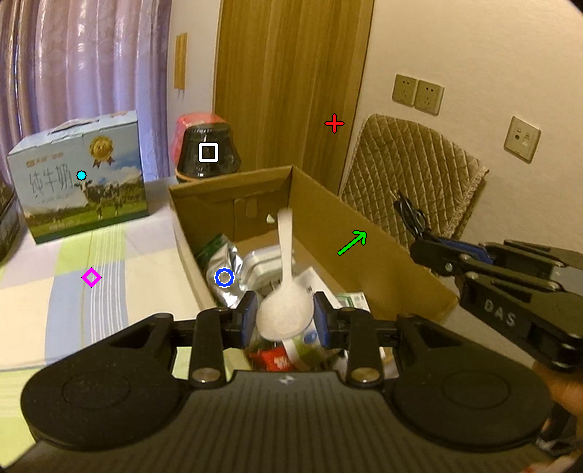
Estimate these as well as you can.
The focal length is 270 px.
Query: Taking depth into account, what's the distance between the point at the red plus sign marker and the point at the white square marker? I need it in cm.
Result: Approx. 54.3 centimetres
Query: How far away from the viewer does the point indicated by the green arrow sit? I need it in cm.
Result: Approx. 34.2 centimetres
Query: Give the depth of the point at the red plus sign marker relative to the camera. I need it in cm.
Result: Approx. 85.0 centimetres
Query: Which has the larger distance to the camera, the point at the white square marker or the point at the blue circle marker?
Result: The point at the white square marker
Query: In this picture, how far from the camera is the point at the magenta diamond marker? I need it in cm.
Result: Approx. 35.5 centimetres
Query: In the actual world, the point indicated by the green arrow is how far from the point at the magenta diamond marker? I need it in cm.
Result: Approx. 42.5 centimetres
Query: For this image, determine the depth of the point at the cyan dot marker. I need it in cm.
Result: Approx. 37.3 centimetres
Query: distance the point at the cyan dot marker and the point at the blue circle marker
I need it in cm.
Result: Approx. 33.1 centimetres
